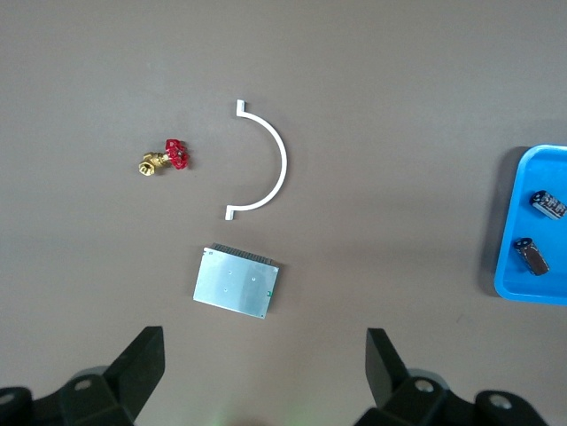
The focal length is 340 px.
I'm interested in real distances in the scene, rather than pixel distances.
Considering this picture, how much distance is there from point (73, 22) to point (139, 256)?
400 mm

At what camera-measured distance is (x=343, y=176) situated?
0.584m

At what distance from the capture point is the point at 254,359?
0.652 m

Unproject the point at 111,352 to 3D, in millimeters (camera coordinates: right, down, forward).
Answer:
(-340, 263, 660)

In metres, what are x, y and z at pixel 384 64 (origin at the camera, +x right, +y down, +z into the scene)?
(0.157, -0.245, 0.549)

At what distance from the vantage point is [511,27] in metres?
0.533

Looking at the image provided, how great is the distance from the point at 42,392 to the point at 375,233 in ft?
2.373

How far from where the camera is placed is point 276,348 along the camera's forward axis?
64.6 centimetres

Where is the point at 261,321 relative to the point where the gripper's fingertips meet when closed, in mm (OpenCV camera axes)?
(-35, 132, 473)

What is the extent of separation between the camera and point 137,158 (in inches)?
23.25

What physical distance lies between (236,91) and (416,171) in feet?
1.079

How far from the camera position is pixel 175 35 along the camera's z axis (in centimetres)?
55.2

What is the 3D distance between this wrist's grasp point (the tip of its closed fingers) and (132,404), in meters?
0.062

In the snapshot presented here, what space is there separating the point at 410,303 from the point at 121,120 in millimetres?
600

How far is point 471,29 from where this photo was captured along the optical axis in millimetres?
535

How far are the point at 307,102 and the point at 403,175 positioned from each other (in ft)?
0.662

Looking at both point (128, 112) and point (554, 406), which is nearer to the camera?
point (128, 112)

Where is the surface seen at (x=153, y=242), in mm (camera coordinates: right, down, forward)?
(-239, 47, 617)

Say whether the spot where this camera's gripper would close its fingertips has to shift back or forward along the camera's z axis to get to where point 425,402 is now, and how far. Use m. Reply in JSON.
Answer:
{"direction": "back", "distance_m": 0.067}

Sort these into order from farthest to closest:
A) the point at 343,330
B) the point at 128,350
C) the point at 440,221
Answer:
1. the point at 343,330
2. the point at 440,221
3. the point at 128,350

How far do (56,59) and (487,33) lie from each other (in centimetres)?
70.0

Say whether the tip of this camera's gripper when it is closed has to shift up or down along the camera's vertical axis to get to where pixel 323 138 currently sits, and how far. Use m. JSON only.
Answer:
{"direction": "up", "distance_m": 0.192}

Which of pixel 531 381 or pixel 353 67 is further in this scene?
pixel 531 381

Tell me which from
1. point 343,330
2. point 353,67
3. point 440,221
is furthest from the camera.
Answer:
point 343,330

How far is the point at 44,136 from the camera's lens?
23.17 inches

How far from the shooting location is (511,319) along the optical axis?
24.47 inches

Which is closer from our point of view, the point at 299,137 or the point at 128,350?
the point at 128,350
